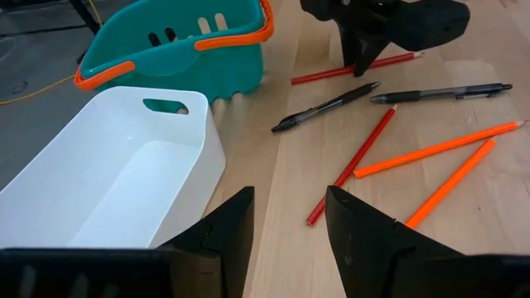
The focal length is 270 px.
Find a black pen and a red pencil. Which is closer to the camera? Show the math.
Black pen: pixel (295, 119), depth ≈ 31.1 cm
Red pencil: pixel (311, 219), depth ≈ 23.5 cm
Depths: 23.5 < 31.1
Answer: red pencil
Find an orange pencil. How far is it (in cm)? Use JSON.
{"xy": [436, 198], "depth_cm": 22.7}
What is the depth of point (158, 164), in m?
0.31
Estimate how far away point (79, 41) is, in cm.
263.6
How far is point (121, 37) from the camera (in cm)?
36.8
